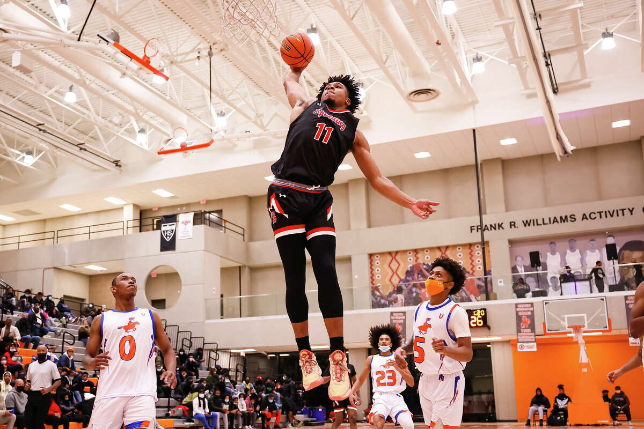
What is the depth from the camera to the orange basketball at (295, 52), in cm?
423.8
